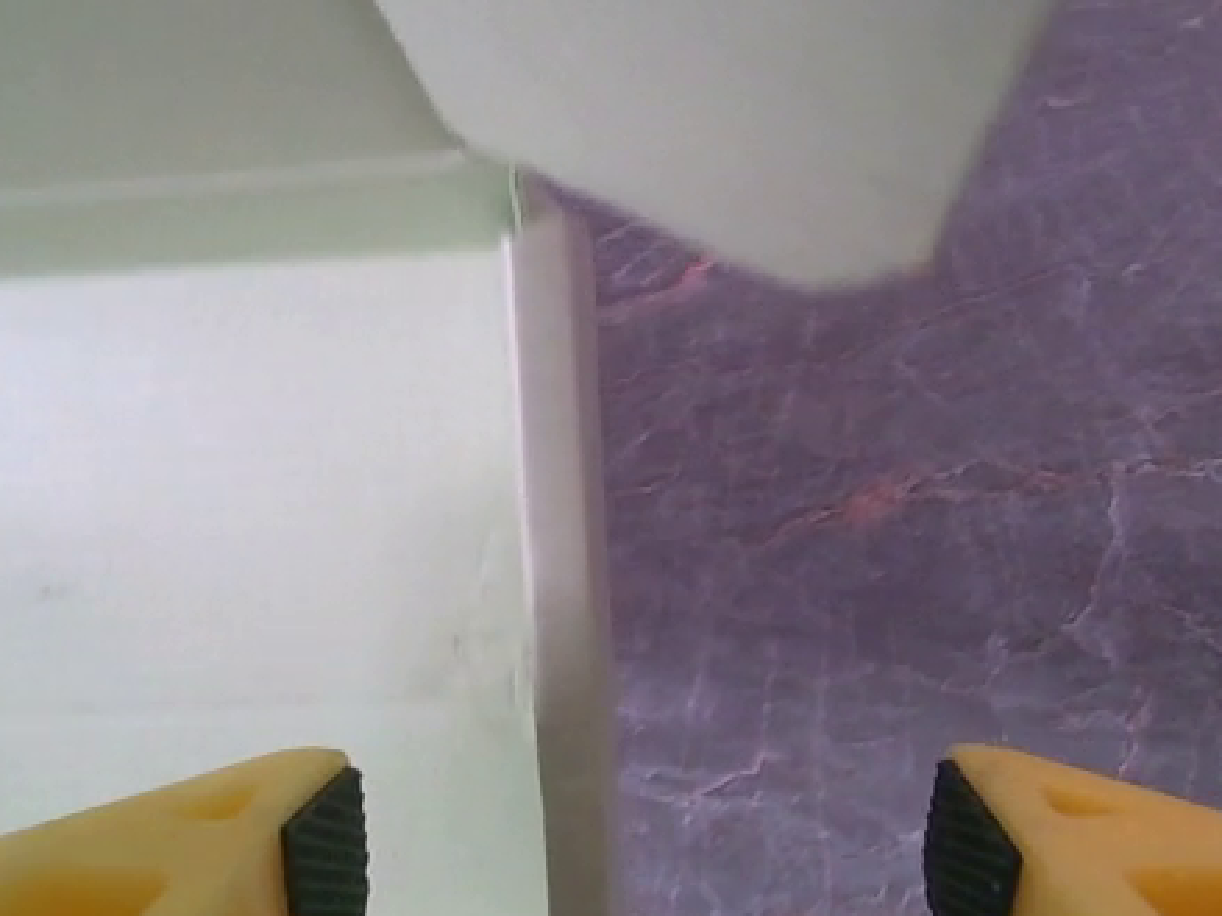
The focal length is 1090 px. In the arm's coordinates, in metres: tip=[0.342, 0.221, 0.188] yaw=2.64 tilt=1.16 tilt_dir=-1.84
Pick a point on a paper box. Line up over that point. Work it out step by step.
Paper box: at (168, 452)
Going straight down, the gripper lands at: (644, 795)
Offset right in the image ≈ -0.059 m
Offset up in the image ≈ 0.046 m
Image right, in the arm's axes = (cos(yaw), sin(yaw)) = (cos(2.64), sin(2.64)) = (-0.877, 0.481)
Image up, in the arm's axes = (-sin(yaw), cos(yaw)) = (-0.481, -0.877)
Move = offset right × image right + offset up × image up = -0.059 × (-0.877, 0.481) + 0.046 × (-0.481, -0.877) = (0.030, -0.069) m
Target = tip + move = (0.342, 0.221) + (0.030, -0.069) = (0.372, 0.152) m
Length of the move = √(0.030² + (-0.069)²) = 0.075 m
Lined up to begin with (within 0.02 m)? 0.075 ≥ 0.02, so no
